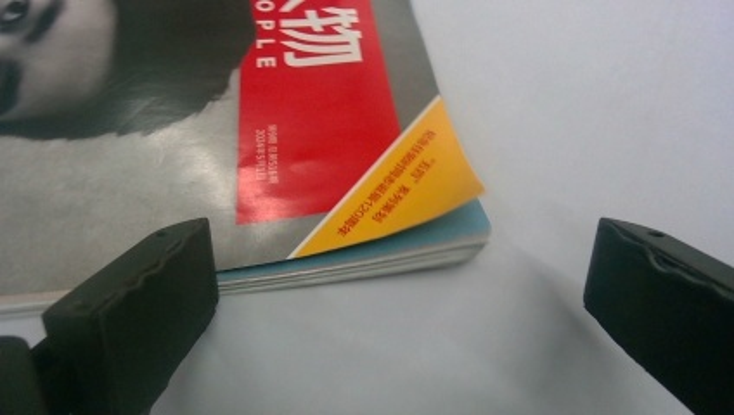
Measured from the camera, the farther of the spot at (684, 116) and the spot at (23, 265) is the spot at (684, 116).
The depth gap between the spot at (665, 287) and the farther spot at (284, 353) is 1.0 inches.
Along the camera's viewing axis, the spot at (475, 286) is 4.0 inches out.
